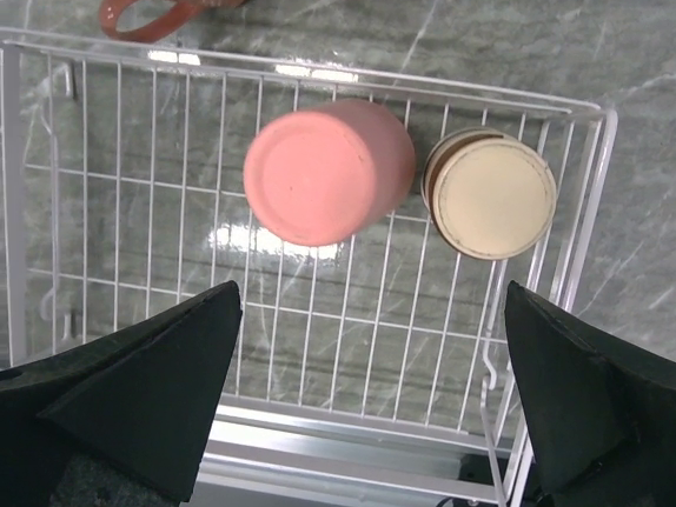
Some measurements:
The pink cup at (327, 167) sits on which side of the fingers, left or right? left
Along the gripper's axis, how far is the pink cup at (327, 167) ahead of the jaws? About 7.0 cm, forward only.
